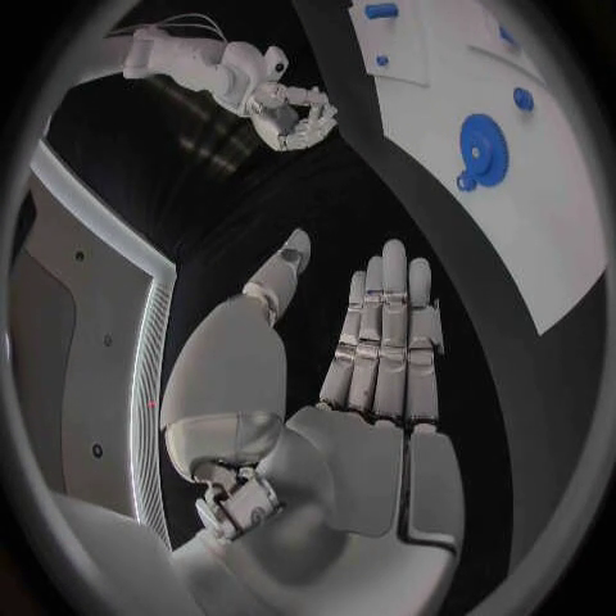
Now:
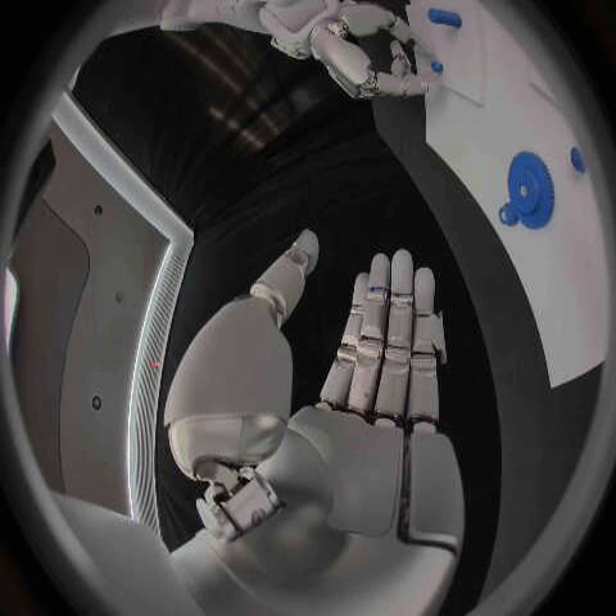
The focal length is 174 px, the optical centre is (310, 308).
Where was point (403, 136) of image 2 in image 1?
[365, 136]
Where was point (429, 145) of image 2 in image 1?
[387, 138]
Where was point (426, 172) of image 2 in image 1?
[390, 165]
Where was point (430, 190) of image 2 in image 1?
[396, 181]
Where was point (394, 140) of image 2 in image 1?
[358, 141]
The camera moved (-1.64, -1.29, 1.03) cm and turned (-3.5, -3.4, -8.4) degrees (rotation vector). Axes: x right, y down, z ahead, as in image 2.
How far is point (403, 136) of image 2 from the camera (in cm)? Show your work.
Same point in image 1: (365, 136)
Lens distortion: too large to triangulate
Estimated depth ~ 34.6 cm
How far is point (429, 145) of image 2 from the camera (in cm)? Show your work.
Same point in image 1: (387, 138)
Lens distortion: too large to triangulate
Estimated depth ~ 24.4 cm
